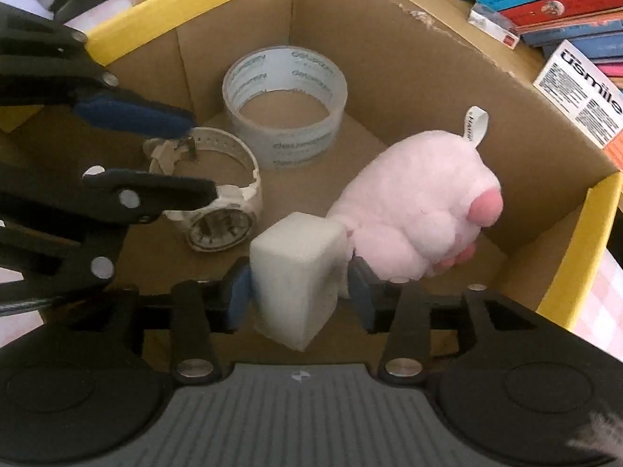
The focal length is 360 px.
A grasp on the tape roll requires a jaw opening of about 7.8 centimeters.
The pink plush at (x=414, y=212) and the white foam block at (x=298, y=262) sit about 7.0 centimeters from each other.
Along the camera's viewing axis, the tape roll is 25.9 centimeters out.
